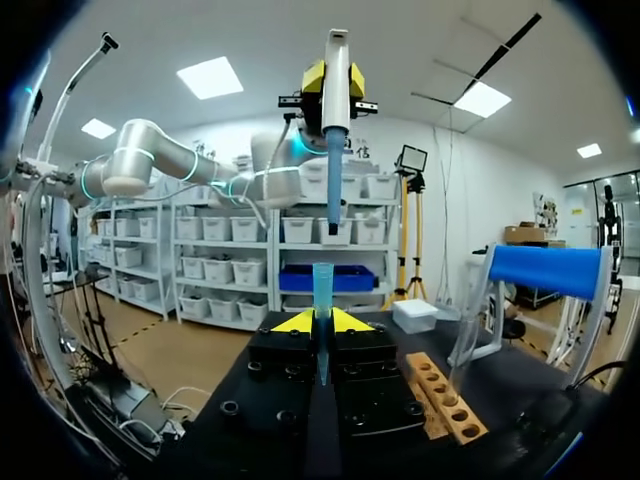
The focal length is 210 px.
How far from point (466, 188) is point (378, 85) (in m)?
1.823

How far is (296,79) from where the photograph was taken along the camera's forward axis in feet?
5.806

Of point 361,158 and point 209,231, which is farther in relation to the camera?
point 361,158

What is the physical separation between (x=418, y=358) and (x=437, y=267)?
249.6 centimetres

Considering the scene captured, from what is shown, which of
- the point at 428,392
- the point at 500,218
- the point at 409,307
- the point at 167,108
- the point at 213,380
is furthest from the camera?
the point at 500,218

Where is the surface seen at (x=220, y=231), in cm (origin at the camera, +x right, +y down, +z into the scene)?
(-102.6, -2.1, 191.5)

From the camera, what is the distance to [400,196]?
6.074 feet

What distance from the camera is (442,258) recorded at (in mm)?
2399

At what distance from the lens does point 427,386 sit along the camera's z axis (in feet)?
0.660

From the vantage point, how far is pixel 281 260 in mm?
2176

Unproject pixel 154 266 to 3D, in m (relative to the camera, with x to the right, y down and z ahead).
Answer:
(-2.471, 0.479, 2.315)

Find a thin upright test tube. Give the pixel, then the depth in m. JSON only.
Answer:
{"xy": [322, 294], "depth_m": 0.109}

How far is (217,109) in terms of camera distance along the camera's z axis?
85.24 inches

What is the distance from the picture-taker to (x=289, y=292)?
183.9cm

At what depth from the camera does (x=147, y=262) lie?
2324 mm

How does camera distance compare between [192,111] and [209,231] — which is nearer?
[209,231]

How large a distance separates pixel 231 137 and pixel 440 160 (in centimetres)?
283.2

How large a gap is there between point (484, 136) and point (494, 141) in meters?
0.284
